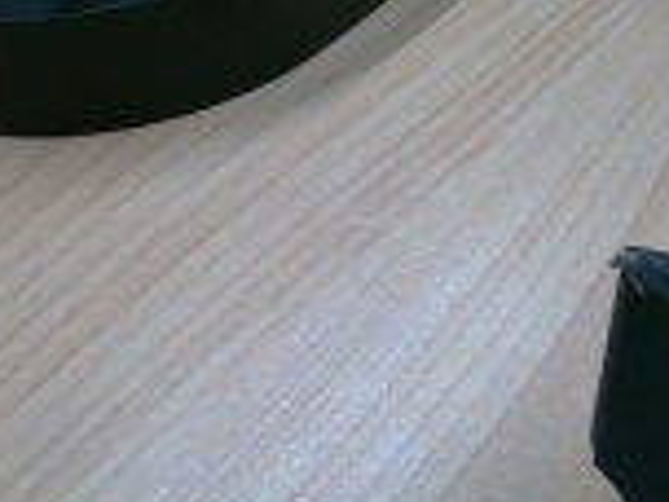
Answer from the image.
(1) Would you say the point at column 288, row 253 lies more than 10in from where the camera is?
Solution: no
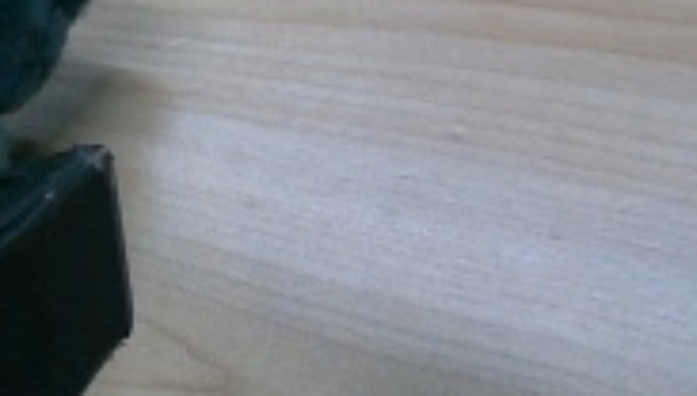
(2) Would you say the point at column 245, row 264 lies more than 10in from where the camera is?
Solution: no
